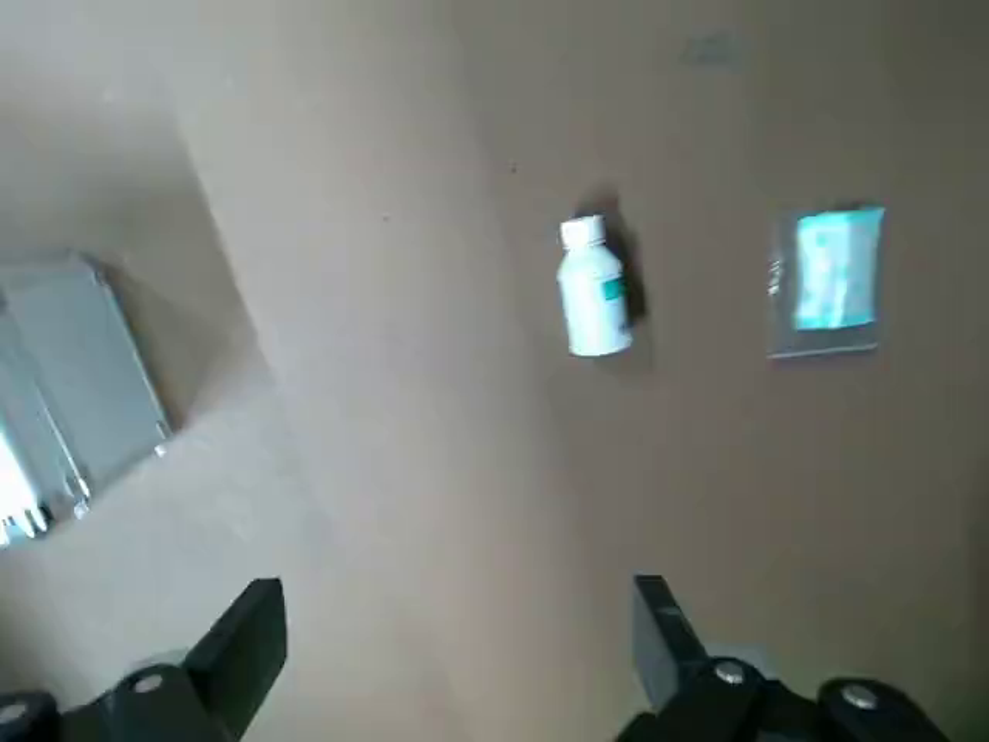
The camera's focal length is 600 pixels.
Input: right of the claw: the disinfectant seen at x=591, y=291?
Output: yes
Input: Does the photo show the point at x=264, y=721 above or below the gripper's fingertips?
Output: below
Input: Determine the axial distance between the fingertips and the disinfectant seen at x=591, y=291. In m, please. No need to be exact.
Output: 0.30
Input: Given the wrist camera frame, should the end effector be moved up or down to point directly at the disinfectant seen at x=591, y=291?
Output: up
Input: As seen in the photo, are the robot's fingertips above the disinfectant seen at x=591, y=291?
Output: no
